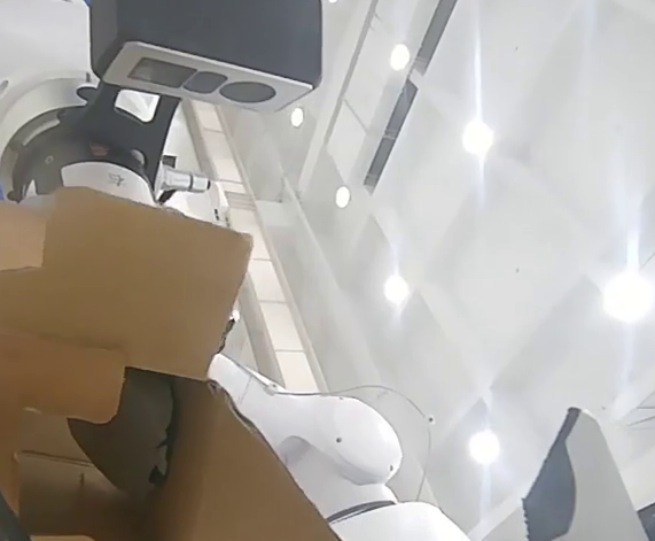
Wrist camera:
- the depth at the spot at pixel column 314, row 424?
- about 0.59m
- How far off is the brown carton at column 38, row 310 from whoever took this picture?
- about 0.11m
- Looking at this photo, is the spot at pixel column 266, row 147 or the spot at pixel column 515, row 423 farther from where the picture was taken?
- the spot at pixel column 266, row 147
